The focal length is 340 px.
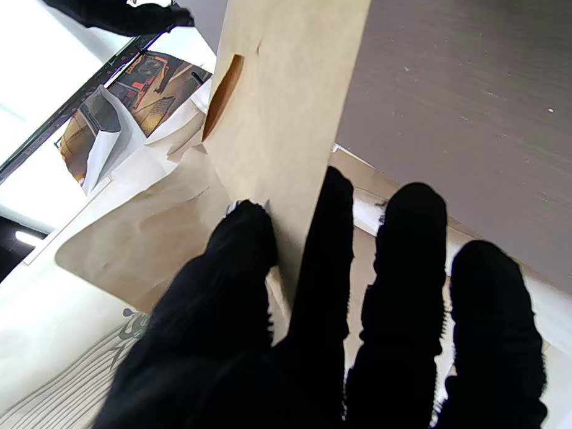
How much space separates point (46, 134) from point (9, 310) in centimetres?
244.6

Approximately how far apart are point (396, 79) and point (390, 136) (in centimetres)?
12.4

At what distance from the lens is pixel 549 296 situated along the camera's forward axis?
415 mm

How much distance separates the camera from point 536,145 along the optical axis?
0.852 ft

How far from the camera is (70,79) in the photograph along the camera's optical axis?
2.887 metres

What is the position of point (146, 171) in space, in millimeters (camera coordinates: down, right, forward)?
(-133, -431, 1076)

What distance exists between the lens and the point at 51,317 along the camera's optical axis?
923 mm

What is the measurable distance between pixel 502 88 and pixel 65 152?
10.681 feet

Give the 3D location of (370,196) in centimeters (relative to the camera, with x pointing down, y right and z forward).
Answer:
(-3.5, 16.9, 67.3)

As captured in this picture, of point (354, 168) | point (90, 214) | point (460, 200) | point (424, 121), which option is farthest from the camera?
point (90, 214)

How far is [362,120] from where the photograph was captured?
50.2 cm

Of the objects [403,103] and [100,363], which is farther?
[100,363]

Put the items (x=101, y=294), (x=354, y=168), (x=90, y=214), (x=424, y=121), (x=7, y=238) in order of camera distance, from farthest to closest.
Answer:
(x=7, y=238) > (x=90, y=214) > (x=101, y=294) > (x=354, y=168) > (x=424, y=121)

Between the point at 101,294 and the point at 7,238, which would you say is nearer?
the point at 101,294

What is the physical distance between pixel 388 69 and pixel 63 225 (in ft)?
3.770

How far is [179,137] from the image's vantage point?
111.3 cm

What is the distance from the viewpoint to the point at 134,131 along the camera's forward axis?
272.1 cm

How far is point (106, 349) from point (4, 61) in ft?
9.402

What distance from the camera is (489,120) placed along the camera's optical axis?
28.2 cm

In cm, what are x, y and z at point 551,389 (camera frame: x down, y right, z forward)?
(20.2, 30.8, 36.9)

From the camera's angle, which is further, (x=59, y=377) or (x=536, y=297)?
(x=59, y=377)

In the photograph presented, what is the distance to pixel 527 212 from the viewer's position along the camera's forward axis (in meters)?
0.335

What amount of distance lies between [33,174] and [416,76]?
3653mm
